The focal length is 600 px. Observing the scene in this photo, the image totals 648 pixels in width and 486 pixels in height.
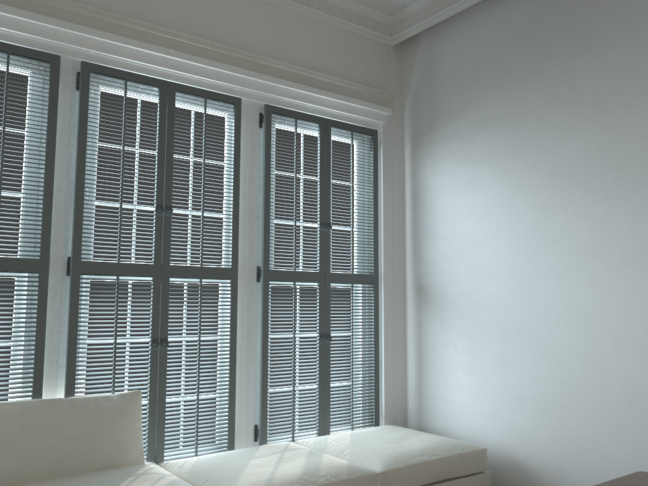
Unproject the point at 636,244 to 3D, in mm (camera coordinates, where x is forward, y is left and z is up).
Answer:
(2771, -1453, -8)

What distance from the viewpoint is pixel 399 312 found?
396cm

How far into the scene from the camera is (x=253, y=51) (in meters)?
3.46

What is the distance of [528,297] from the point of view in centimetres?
322

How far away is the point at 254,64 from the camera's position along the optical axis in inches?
136

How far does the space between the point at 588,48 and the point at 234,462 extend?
269 centimetres

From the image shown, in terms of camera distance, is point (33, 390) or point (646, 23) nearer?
point (33, 390)

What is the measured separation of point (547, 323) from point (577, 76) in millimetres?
1287

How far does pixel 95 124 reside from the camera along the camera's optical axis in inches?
116

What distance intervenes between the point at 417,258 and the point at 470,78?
1.18m

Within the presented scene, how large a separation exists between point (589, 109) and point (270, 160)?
172cm

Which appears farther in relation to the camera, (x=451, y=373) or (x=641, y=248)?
(x=451, y=373)

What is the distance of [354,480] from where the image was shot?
264 cm

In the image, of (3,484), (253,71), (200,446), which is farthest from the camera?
(253,71)

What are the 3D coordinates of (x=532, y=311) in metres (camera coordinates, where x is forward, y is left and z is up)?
(3.19, -1.12, -0.37)

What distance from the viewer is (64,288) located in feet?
9.12

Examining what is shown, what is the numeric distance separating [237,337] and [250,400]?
14.1 inches

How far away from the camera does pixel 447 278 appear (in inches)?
145

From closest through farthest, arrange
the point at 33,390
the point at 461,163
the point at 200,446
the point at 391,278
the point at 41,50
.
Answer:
the point at 33,390 → the point at 41,50 → the point at 200,446 → the point at 461,163 → the point at 391,278

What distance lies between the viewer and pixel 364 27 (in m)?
3.94

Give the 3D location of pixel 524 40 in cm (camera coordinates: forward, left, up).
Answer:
(335, -113, 114)

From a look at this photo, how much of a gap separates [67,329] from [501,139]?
8.24 ft
